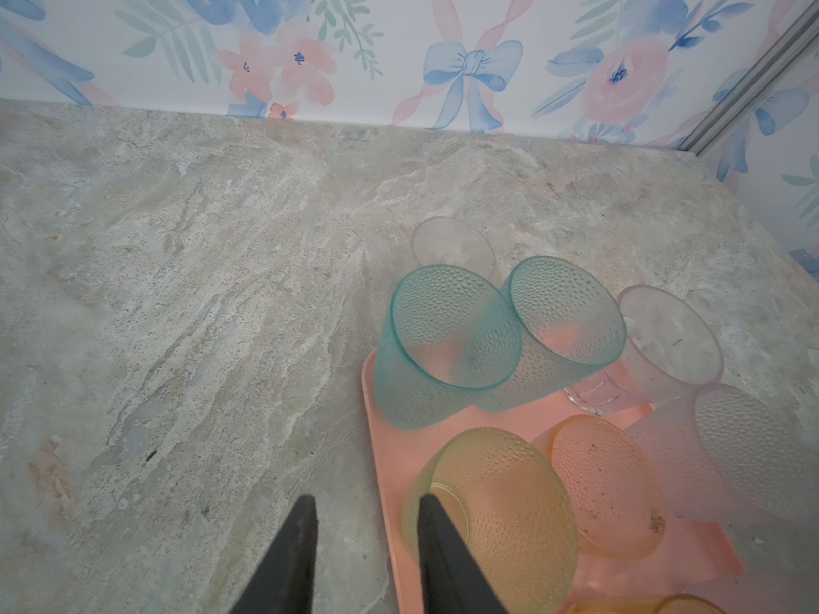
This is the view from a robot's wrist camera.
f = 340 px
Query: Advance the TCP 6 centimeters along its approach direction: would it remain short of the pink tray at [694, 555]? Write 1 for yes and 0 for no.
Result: 1
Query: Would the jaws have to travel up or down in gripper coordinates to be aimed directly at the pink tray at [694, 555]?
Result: down
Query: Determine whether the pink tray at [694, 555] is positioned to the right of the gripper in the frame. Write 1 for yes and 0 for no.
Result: 1
